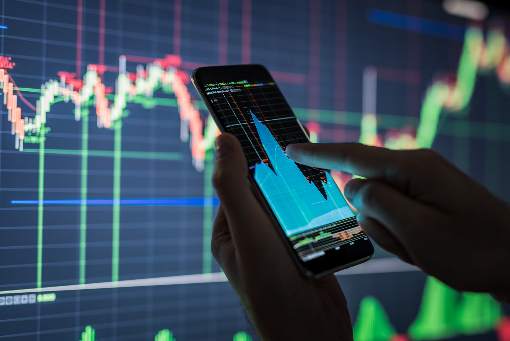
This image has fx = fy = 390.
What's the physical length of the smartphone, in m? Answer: 0.143 meters.
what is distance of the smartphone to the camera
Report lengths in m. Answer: 0.233 meters.
